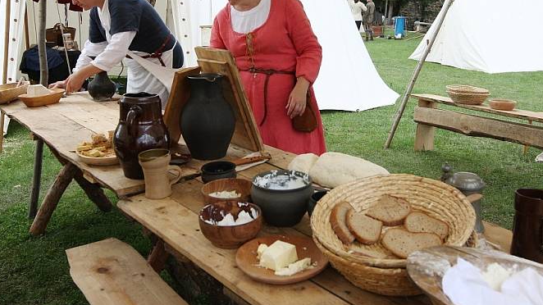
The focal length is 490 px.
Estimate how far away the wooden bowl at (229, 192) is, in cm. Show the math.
Edges: (201, 191), (251, 189)
True size ≈ 15.4 cm
Apparent size = sqrt((251 - 201)^2 + (191 - 189)^2) = 50 px
Depth = focal length * true size / apparent size = 490 * 15.4 / 50 = 150.9 cm
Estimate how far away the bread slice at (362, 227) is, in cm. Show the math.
Edges: (347, 220), (380, 237)
True size ≈ 9.0 cm
Apparent size = sqrt((380 - 347)^2 + (237 - 220)^2) = 37 px
Depth = focal length * true size / apparent size = 490 * 9.0 / 37 = 119.2 cm
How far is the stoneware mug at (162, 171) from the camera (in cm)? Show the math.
Edges: (160, 148), (160, 199)
True size ≈ 16.3 cm
Apparent size = 199 - 148 = 51 px
Depth = focal length * true size / apparent size = 490 * 16.3 / 51 = 156.6 cm
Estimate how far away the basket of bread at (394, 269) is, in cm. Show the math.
Edges: (309, 226), (475, 226)
True size ≈ 39.6 cm
Apparent size = 475 - 309 = 166 px
Depth = focal length * true size / apparent size = 490 * 39.6 / 166 = 116.9 cm
